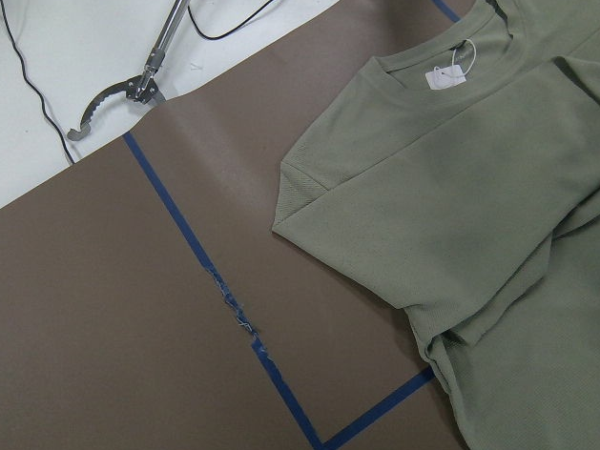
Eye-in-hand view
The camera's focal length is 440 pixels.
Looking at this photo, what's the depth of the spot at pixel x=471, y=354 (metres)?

Approximately 0.399 m.

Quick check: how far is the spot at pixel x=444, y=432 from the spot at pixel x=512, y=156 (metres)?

Approximately 0.276 m.

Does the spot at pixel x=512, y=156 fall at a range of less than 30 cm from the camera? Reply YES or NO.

NO.

